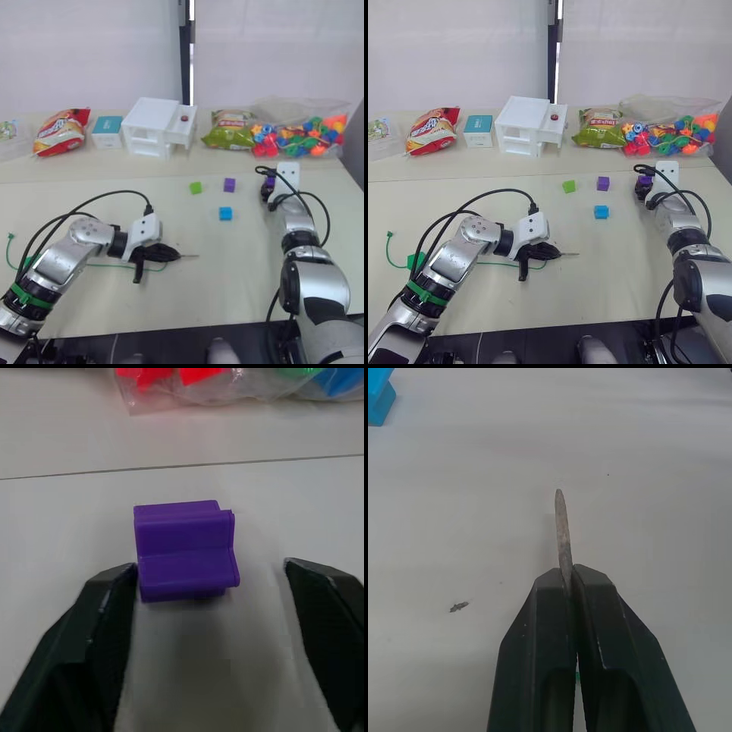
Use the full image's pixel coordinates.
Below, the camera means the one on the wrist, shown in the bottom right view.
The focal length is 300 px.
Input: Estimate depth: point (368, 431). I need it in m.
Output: approximately 0.159 m
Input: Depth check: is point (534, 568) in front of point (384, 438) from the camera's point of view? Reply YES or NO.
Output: YES
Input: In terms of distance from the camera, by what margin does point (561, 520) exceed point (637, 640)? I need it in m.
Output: approximately 0.055 m
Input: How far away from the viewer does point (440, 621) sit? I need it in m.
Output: approximately 0.105 m
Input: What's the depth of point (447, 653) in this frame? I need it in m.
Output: approximately 0.099 m
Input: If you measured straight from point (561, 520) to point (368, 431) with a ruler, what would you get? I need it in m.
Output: approximately 0.124 m
